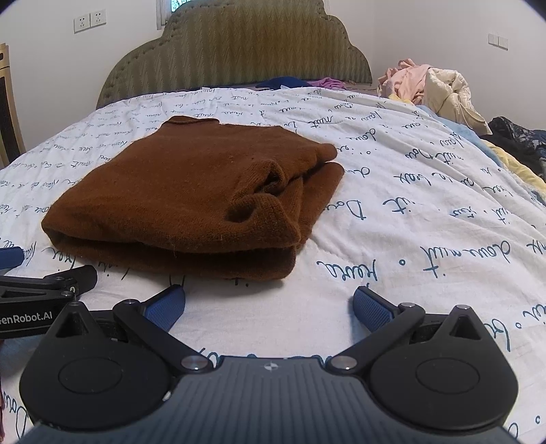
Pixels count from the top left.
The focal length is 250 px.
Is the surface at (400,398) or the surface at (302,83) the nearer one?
the surface at (400,398)
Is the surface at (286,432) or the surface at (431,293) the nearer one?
the surface at (286,432)
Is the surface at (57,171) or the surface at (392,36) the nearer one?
the surface at (57,171)
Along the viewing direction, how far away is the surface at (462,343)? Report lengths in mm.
about 52 millimetres
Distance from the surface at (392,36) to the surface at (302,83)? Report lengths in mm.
about 1429 millimetres
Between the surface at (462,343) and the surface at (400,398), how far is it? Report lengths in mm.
about 31 millimetres
